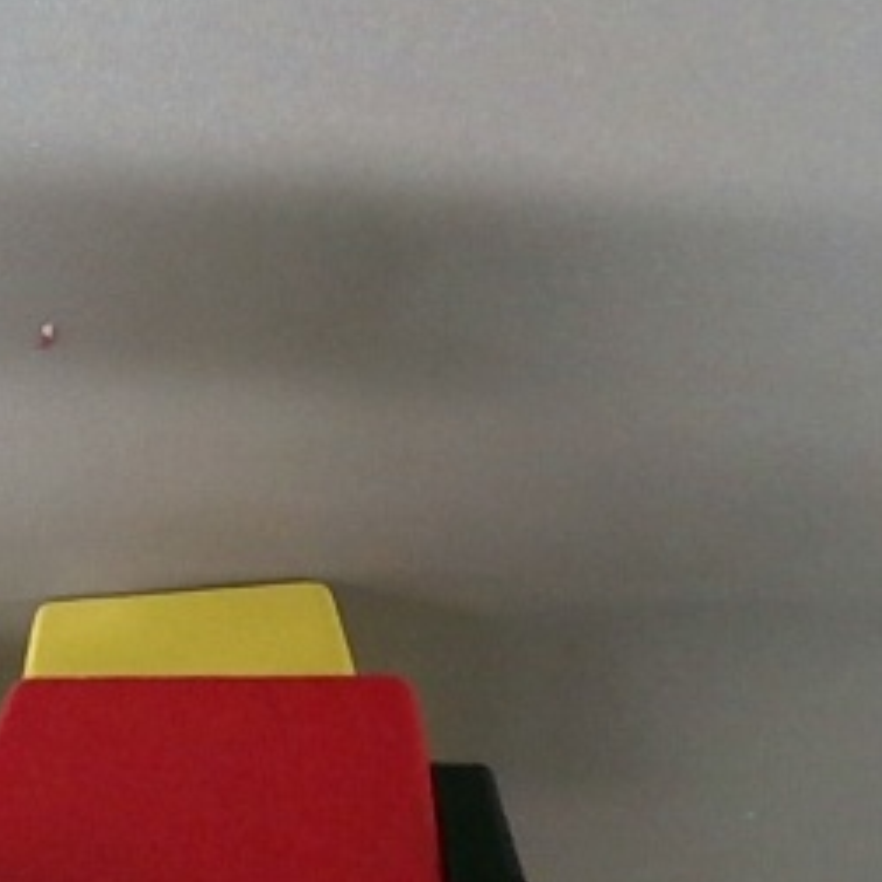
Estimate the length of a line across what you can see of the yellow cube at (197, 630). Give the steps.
Actual size ≈ 5.1 cm
Opposite edges: (29, 633), (344, 629)
Size in pixels = sqrt((344 - 29)^2 + (633 - 629)^2) = 315 px
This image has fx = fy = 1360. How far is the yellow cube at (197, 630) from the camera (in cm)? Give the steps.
Distance = focal length * actual size / size in pixels = 1360 * 5.1 / 315 = 22.0 cm
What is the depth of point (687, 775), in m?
0.247
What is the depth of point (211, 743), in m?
0.154
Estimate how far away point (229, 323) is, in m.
0.219
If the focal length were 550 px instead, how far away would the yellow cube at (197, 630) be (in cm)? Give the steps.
Distance = focal length * actual size / size in pixels = 550 * 5.1 / 315 = 8.9 cm
